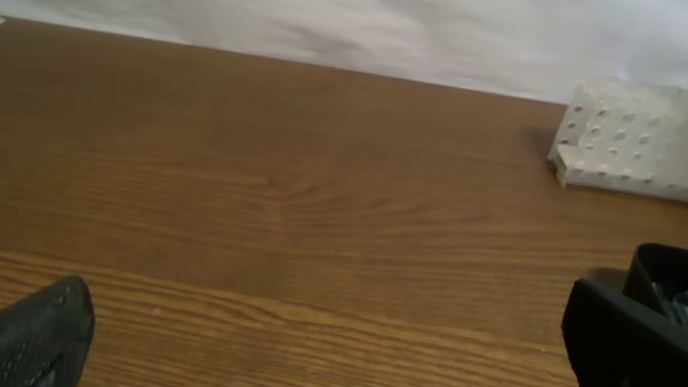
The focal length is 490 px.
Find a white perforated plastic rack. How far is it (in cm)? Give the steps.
Pixel: (652, 141)
Endpoints: (668, 198), (686, 90)
Apparent span = sqrt((686 - 668)**2 + (198 - 90)**2) = 109 px
Physical span ~ 10.1 cm
Depth = focal length * physical span / apparent span = 490 * 10.1 / 109 = 45.4 cm
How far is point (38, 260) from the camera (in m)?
0.312
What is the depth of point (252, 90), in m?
0.555
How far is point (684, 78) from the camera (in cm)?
58.3
